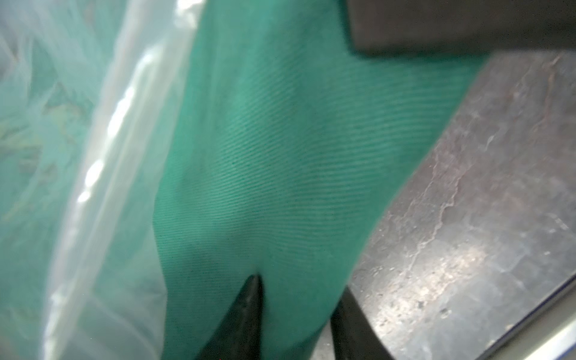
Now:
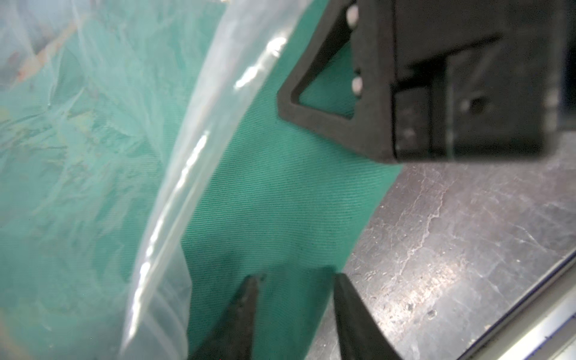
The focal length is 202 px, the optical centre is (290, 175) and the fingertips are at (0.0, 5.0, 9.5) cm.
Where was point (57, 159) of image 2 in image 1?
[32, 159]
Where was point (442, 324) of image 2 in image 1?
[457, 323]
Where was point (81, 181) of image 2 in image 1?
[54, 182]
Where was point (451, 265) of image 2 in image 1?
[467, 259]
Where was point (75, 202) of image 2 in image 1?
[48, 204]
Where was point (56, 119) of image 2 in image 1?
[33, 116]
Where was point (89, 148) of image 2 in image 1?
[63, 145]
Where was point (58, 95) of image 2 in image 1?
[34, 91]
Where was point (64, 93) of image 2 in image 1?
[40, 88]
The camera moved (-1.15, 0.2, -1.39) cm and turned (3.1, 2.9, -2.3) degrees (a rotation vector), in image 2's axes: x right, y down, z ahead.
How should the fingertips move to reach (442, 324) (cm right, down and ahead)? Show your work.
Match in image 1: (457, 323)
Lens distortion: small
Corrected for the turn = (457, 323) rotated by (-3.1, -2.9, 2.3) degrees = (441, 341)
Shift in y = 341 - 324 = 17 px
Pixels from centre = 341 - 175 = 166 px
Depth = (focal length * move down - pixels from centre * move ahead) / shift = (202 * 0.2 - 166 * (-1.39)) / 17 = (40.4 - (-230.74)) / 17 = 271.14 / 17 = 15.9 cm
Right of the camera: about 12.1 cm
Down from the camera: about 11.1 cm
From the fingertips = (right, down, depth) - fingertips = (12.1, 11.1, 15.9) - (0.0, 5.0, 9.5) = (12.1, 6.1, 6.4) cm
Between the fingers? no
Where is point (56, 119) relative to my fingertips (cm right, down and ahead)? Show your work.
Match in image 1: (33, 116)
Lens distortion: small
Corrected for the turn = (33, 116) rotated by (-3.1, -2.9, 2.3) degrees = (12, 113)
Shift in x = 12 - 56 = -44 px
Pixels from centre = 12 - 290 = -278 px
Depth = (focal length * move right - pixels from centre * move ahead) / shift = (202 * (-1.15) - (-278) * (-1.39)) / (-44) = (-232.3 - 386.42) / (-44) = -618.72 / (-44) = 14.1 cm
Right of the camera: about -16.4 cm
Down from the camera: about -3.6 cm
From the fingertips = (right, down, depth) - fingertips = (-16.4, -3.6, 14.1) - (0.0, 5.0, 9.5) = (-16.4, -8.6, 4.6) cm
Between the fingers? no
